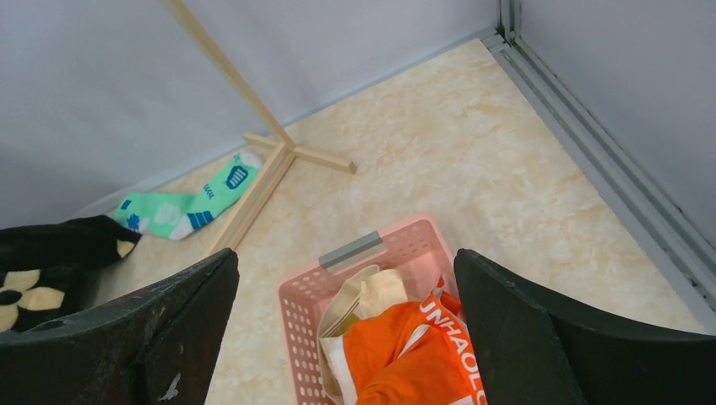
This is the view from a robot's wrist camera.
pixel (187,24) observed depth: 43.8cm
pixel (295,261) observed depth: 55.5cm
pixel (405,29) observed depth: 65.4cm
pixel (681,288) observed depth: 37.0cm
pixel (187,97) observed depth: 67.3cm
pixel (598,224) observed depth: 42.7cm
